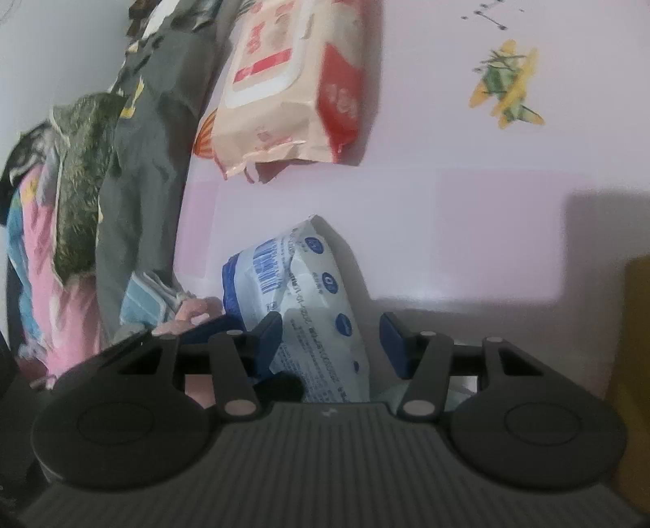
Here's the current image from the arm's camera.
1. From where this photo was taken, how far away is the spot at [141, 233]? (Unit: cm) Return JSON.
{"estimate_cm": 29.0}
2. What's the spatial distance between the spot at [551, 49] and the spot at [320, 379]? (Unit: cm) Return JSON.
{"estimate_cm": 23.7}
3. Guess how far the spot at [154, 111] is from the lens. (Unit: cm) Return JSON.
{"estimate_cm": 26.9}
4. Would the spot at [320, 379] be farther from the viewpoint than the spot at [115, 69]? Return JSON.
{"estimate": false}
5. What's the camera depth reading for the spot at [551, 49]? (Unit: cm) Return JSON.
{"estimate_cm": 11.8}
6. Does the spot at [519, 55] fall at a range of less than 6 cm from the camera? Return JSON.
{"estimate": false}
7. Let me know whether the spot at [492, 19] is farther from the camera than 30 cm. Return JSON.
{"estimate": false}
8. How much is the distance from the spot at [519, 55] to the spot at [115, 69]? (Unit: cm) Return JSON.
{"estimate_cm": 299.6}
